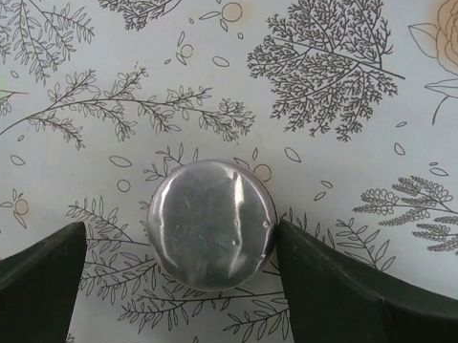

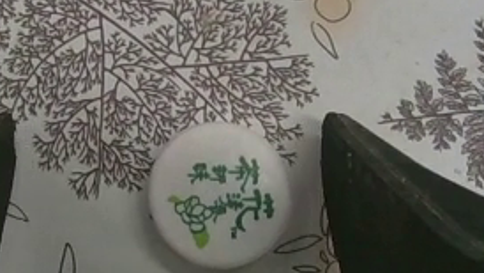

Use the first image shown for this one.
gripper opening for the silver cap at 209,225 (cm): 5
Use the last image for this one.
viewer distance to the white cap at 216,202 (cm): 14
